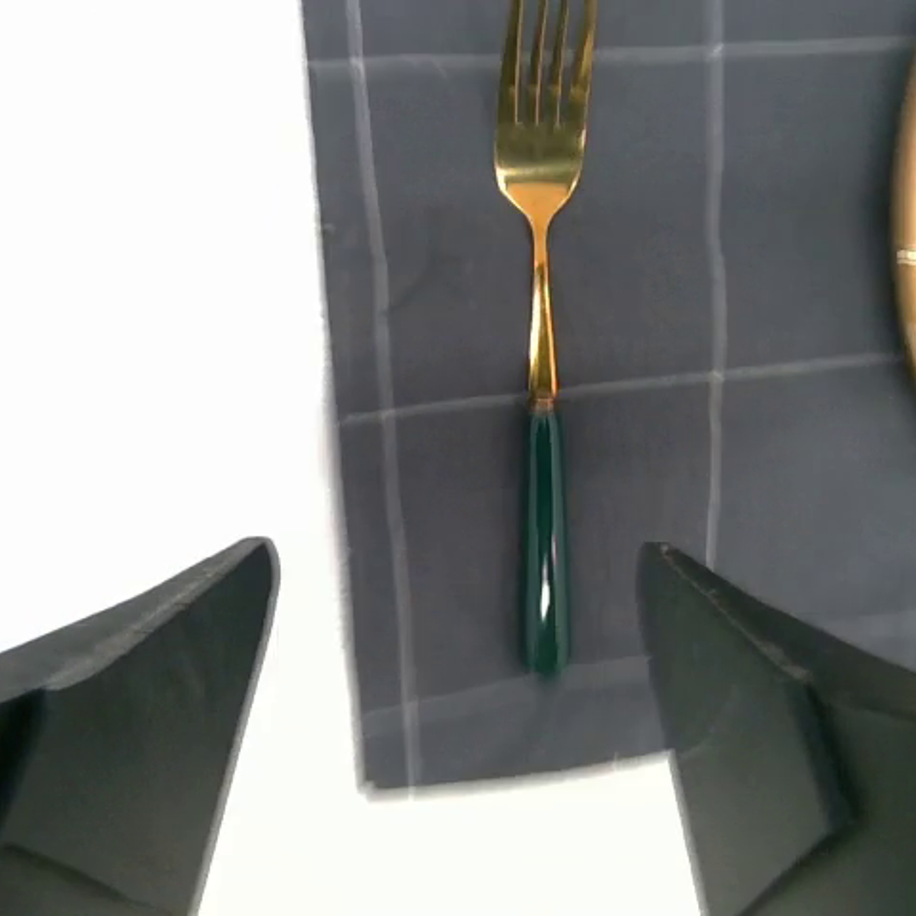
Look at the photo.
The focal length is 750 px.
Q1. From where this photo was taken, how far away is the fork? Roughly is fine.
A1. ~19 centimeters

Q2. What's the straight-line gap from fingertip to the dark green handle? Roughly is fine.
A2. ~7 centimeters

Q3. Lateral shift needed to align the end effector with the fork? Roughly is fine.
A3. right: 2 centimeters

